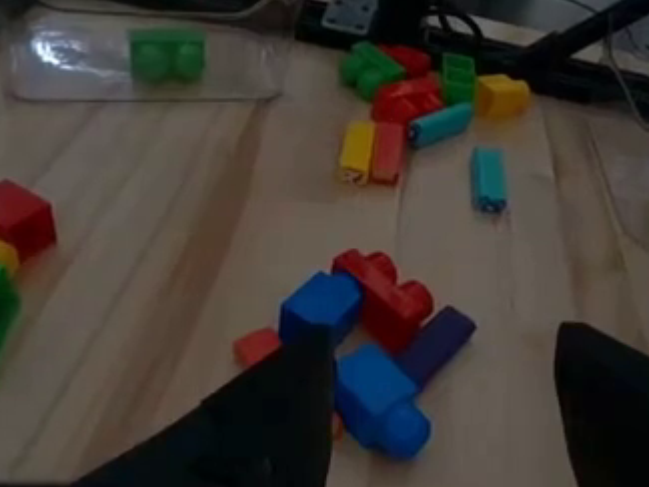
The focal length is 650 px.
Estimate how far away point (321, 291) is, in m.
0.38
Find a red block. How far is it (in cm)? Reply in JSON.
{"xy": [5, 203], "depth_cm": 38.7}
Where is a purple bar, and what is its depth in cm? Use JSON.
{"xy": [441, 339], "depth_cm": 39.8}
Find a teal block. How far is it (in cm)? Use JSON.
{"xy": [485, 157], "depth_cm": 57.0}
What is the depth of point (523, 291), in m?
0.47
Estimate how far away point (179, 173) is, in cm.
49.1
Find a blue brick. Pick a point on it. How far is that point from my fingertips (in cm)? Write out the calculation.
Where the fingertips would meet: at (455, 360), depth ~ 11.0 cm
Blue brick: at (383, 419), depth ~ 33.2 cm
Ahead = object depth - fingertip depth = 33.2 - 11.0 = 22.2 cm
Right of the fingertips ~ -1.6 cm
Down from the fingertips ~ 6.9 cm
Straight-line distance = sqrt(ahead**2 + right**2 + down**2) = sqrt(22.2**2 + (-1.6)**2 + 6.9**2) = 23.3 cm
